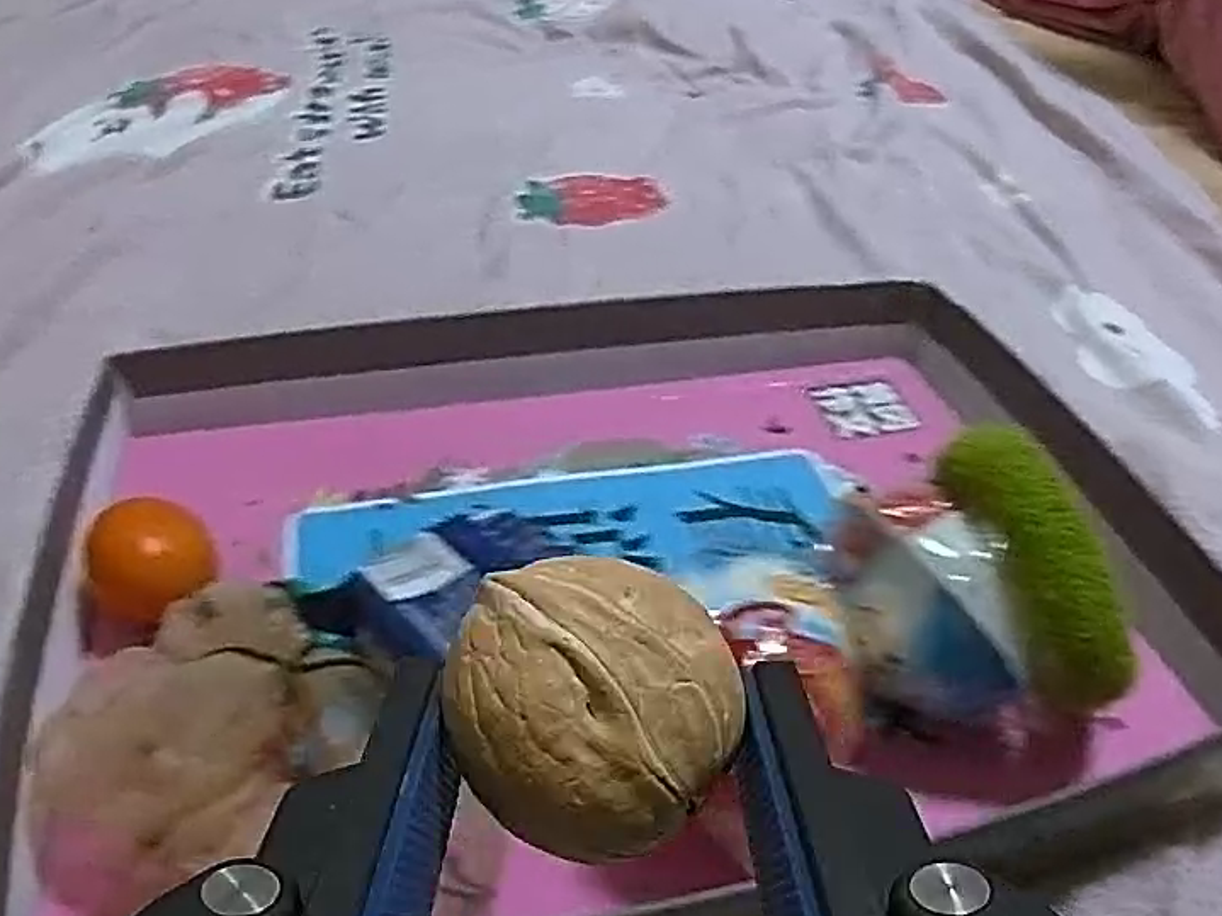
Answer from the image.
Putting the walnut and the snack wrapper in a lunchbox without changing their sideways order in the image, on which side does the snack wrapper end up: left or right? Right
A vertical partition drawn in the image halfway between the snack wrapper and the blue packet at column 420, row 595 splits the picture in two. Which part holds the blue packet at column 420, row 595: left or right? Left
Would someone who claims the beige plush toy lies left of the image centre be mistaken? No
To reach the beige plush toy starting at the walnut, which would be the wrong way to move in the image, right or left? Right
